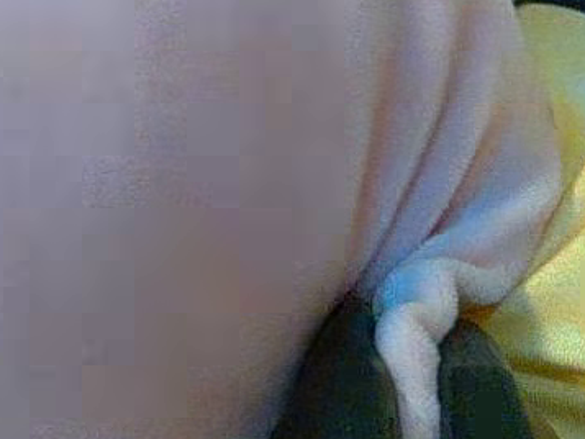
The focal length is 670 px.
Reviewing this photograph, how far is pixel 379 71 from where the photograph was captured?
82mm

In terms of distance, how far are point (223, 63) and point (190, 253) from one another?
19 millimetres

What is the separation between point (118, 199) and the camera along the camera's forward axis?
63mm

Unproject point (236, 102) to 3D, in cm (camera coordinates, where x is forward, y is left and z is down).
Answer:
(6.9, 0.6, -1.2)

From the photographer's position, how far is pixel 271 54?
2.83 inches

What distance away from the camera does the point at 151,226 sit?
6.5 cm

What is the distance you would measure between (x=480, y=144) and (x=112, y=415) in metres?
0.060

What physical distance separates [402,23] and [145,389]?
0.172 feet

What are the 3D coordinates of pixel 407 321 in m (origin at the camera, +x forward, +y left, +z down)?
(0.079, -0.014, 0.012)

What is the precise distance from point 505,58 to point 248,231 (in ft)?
0.155

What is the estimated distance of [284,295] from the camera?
0.253 ft

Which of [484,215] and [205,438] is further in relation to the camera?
[484,215]

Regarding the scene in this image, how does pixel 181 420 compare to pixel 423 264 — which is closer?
pixel 181 420

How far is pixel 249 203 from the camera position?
0.071 m

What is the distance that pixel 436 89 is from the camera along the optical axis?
0.087 meters

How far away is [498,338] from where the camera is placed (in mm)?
98

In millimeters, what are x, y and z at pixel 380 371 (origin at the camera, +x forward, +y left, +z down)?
(74, -10, 17)

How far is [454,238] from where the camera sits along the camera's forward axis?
0.093 m

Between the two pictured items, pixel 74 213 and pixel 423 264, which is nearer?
pixel 74 213
